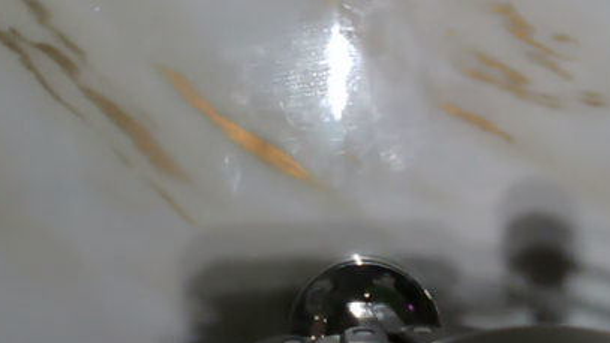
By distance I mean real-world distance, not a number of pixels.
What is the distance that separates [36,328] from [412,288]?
138 mm

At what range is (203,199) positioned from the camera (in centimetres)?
24.8

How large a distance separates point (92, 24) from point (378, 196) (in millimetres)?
124

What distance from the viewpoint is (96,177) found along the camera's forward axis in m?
0.25

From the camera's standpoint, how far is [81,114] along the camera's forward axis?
247mm

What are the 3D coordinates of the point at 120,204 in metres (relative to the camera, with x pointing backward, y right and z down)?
(-0.247, -0.068, 0.012)

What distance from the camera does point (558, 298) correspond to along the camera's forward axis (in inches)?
9.93

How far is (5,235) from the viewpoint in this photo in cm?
24.5

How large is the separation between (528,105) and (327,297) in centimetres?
10.1

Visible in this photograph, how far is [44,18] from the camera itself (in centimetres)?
24.7

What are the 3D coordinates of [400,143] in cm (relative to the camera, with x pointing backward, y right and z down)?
(-25.1, 3.5, -1.0)

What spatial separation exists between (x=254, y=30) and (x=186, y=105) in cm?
3.7

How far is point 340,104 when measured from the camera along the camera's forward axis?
250 mm

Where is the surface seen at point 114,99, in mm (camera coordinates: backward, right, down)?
(-247, -71, -27)

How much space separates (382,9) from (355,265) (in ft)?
0.31

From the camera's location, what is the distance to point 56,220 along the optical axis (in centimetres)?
24.6

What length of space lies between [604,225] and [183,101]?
0.521ft

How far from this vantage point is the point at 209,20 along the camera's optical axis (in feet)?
0.82
